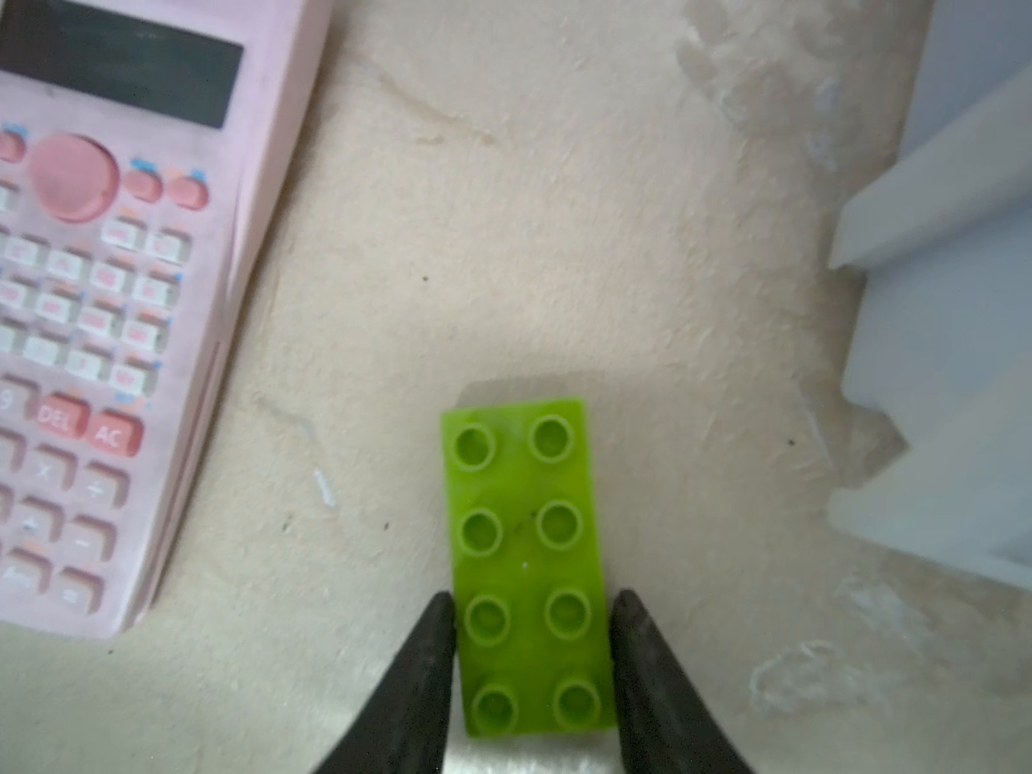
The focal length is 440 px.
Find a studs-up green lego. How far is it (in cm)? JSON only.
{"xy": [523, 527], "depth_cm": 8.9}
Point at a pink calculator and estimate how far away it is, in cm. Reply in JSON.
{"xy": [123, 114], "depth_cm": 9.7}
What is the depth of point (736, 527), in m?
0.098
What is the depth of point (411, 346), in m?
0.105
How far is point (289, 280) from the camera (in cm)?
10.8
